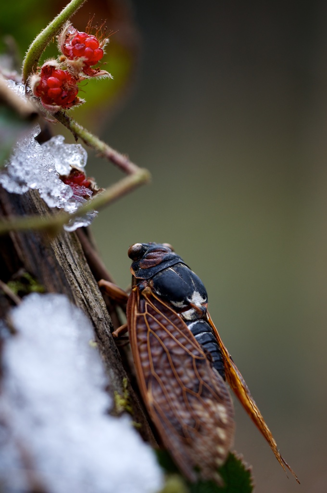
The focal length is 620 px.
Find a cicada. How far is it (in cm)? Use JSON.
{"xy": [184, 363], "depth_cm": 13.3}
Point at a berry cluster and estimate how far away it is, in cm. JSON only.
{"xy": [68, 70], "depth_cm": 13.1}
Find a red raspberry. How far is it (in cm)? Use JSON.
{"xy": [56, 87], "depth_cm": 13.0}
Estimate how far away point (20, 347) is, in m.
0.11
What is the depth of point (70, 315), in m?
0.12
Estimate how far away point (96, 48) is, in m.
0.13
